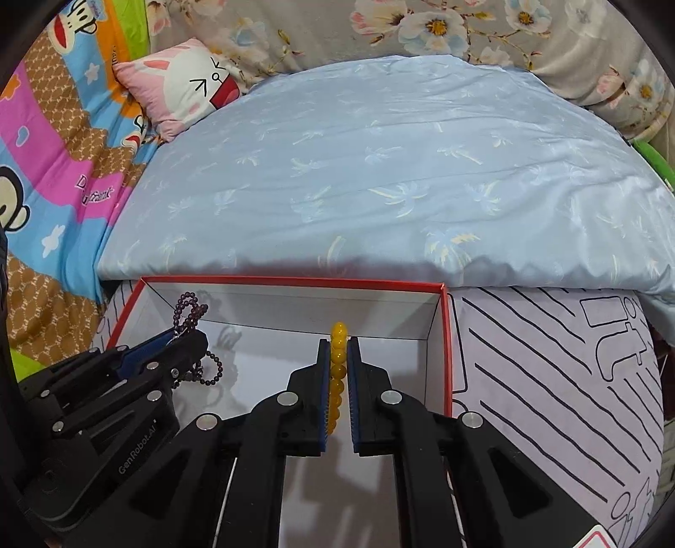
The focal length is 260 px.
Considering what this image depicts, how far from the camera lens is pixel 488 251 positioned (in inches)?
6.43

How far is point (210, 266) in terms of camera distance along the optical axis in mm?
205

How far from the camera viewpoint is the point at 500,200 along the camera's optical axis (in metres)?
0.191

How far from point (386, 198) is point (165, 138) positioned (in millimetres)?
691

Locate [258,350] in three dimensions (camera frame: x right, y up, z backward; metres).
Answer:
(-0.062, -0.051, -0.189)

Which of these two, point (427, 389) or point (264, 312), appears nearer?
point (427, 389)

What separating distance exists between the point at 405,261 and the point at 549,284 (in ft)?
0.411

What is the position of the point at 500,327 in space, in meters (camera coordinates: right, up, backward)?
(0.117, -0.032, -0.163)

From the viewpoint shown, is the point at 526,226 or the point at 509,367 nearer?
the point at 509,367

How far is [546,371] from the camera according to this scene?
0.134 meters

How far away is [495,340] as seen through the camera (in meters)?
0.158

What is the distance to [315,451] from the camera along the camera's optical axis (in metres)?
0.065

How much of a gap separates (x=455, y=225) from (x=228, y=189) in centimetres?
24.5

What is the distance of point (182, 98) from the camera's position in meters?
0.496

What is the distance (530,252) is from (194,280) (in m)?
0.247

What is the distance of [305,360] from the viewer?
0.587 ft
